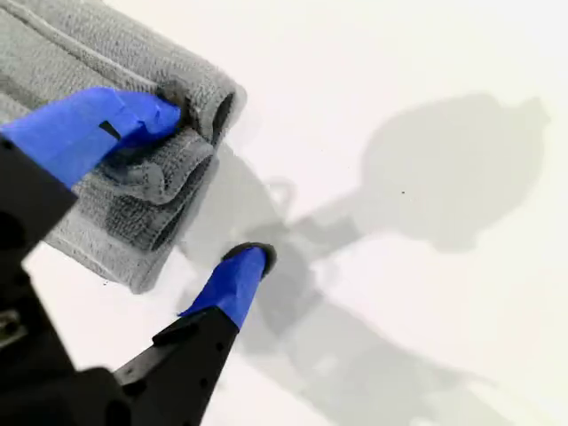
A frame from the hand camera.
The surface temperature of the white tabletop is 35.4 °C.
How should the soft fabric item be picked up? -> Pinch a folded edge gently between the fingertips and lift it slowly so it doesn't unfold.
depth check: point (224,53) vs point (310,374), which is farther -> point (310,374)
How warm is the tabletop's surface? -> The tabletop's surface is at 35.4 °C.
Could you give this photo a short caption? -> Robot gripper at work on a white surface
How far does the camera sit from the towel at (98,53)? Give it in centimeters. Leave out the unit. -> 13.8
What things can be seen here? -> A grey towel, blue-tipped gripper fingers, a white surface and shadows
